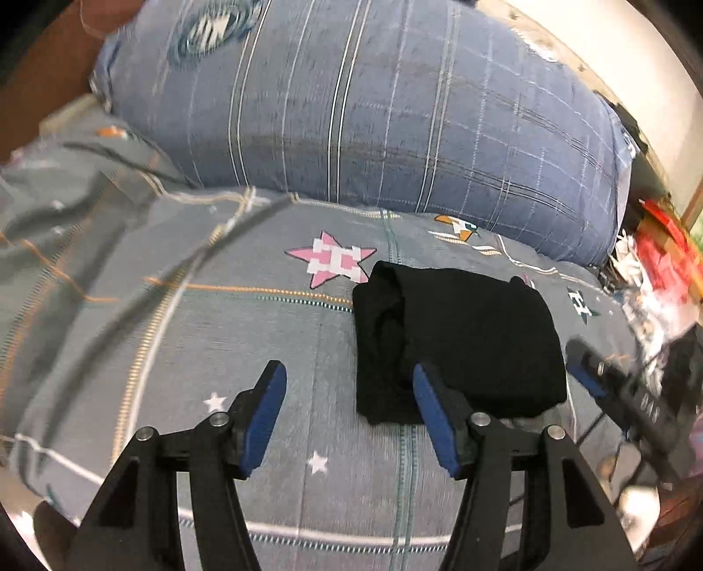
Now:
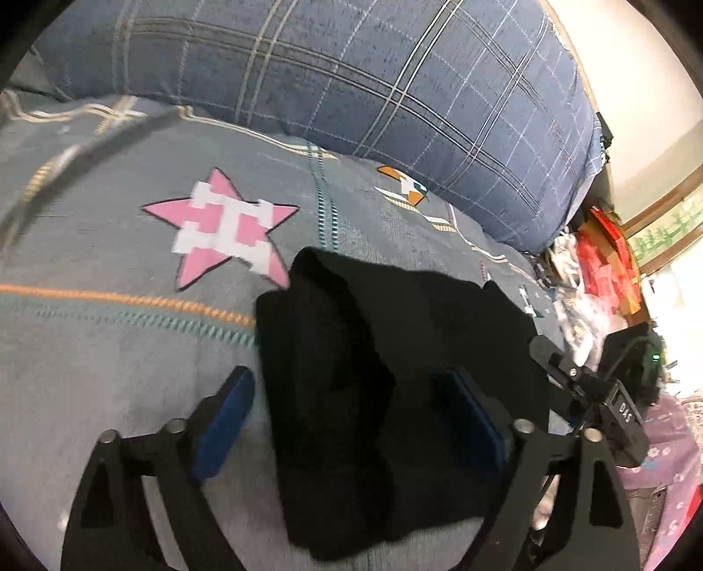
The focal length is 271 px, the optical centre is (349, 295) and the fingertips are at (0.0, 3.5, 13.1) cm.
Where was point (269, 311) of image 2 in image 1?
[357, 293]
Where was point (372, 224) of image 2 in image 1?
[425, 255]
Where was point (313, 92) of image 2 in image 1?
[374, 174]
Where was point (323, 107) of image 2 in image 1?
[384, 183]
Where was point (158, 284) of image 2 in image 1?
[299, 286]
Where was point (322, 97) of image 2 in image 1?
[381, 176]
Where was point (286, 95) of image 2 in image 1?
[358, 179]
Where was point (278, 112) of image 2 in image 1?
[355, 190]
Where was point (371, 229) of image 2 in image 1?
[423, 258]
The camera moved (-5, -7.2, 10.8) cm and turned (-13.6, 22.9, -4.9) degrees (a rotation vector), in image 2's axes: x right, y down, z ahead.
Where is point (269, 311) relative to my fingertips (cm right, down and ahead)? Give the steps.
Same point in image 1: (357, 293)
Lens distortion: small
Corrected for the turn = (357, 293) rotated by (13.6, -22.9, 4.9) degrees = (245, 220)
Disparity in y = 220 − 311 = -91 px
Pixels from centre = 220 − 295 = -75 px
Depth = (focal length × move down − pixels from centre × move ahead) ÷ disparity = (271 × (-7.2) − (-75) × 10.8) ÷ (-91) = (-1951.2 − (-810)) ÷ (-91) = -1141.2 ÷ (-91) = 12.5 cm
Right of the camera = (x − centre x) × depth ÷ focal length = (269 − 349) × 12.5 ÷ 271 = -3.7 cm
Down from the camera = (y − centre y) × depth ÷ focal length = (311 − 295) × 12.5 ÷ 271 = 0.7 cm
Offset = (right, down, depth) − fingertips = (-3.7, 0.7, 12.5) − (0.0, 3.5, 13.1) = (-3.7, -2.8, -0.6) cm
Between the fingers? no
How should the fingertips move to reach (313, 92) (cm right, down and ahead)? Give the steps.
Same point in image 1: (374, 174)
Lens distortion: too large to triangulate
Depth by eye ≈ 22.5 cm
Right of the camera ≈ -3.9 cm
Down from the camera ≈ -21.5 cm
Offset = (right, down, depth) − fingertips = (-3.9, -21.5, 22.5) − (0.0, 3.5, 13.1) = (-3.9, -25.0, 9.4) cm
Between the fingers? no
